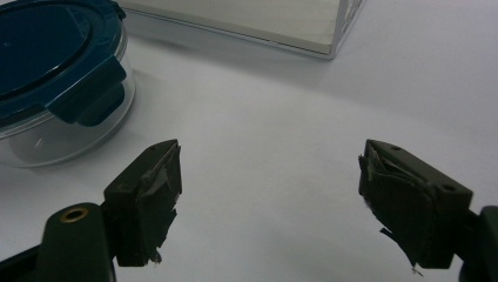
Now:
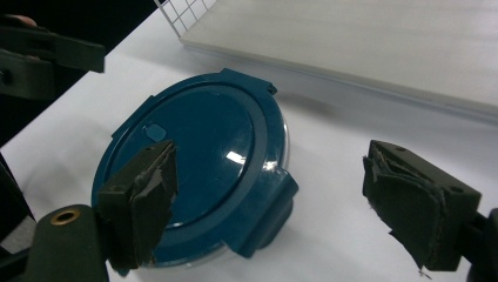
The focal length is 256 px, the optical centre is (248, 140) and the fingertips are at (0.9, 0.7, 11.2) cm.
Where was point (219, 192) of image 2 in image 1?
[41, 71]
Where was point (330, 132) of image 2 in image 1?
[187, 65]
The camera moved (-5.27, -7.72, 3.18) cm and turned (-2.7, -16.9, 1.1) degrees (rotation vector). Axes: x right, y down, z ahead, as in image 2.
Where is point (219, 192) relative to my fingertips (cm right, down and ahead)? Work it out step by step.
In image 1: (41, 71)
Lens distortion: small
Without the rotation = (41, 71) rotated by (2.7, 16.9, -1.1) degrees = (142, 73)
Disparity in y = 73 − 192 = -119 px
Pixels from centre = 73 − 140 = -67 px
Depth = (focal length × move down − pixels from centre × move ahead) / disparity = (256 × (-7.72) − (-67) × 3.18) / (-119) = (-1976.32 − (-213.06)) / (-119) = -1763.26 / (-119) = 14.8 cm
Right of the camera = (x − centre x) × depth / focal length = (219 − 248) × 14.8 / 256 = -1.7 cm
Down from the camera = (y − centre y) × depth / focal length = (192 − 140) × 14.8 / 256 = 3.0 cm
Offset = (right, down, depth) − fingertips = (-1.7, 3.0, 14.8) − (0.9, 0.7, 11.2) = (-2.6, 2.3, 3.6) cm
Would closing now pinch that exact spot? no
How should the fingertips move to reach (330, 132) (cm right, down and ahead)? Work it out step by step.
In image 1: (187, 65)
Lens distortion: small
Without the rotation = (187, 65) rotated by (2.7, 16.9, -1.1) degrees = (262, 54)
Disparity in y = 54 − 132 = -78 px
Pixels from centre = 54 − 140 = -86 px
Depth = (focal length × move down − pixels from centre × move ahead) / disparity = (256 × (-7.72) − (-86) × 3.18) / (-78) = (-1976.32 − (-273.48)) / (-78) = -1702.84 / (-78) = 21.8 cm
Right of the camera = (x − centre x) × depth / focal length = (330 − 248) × 21.8 / 256 = 7.0 cm
Down from the camera = (y − centre y) × depth / focal length = (132 − 140) × 21.8 / 256 = -0.7 cm
Offset = (right, down, depth) − fingertips = (7.0, -0.7, 21.8) − (0.9, 0.7, 11.2) = (6.1, -1.4, 10.6) cm
Would closing now pinch that exact spot? no
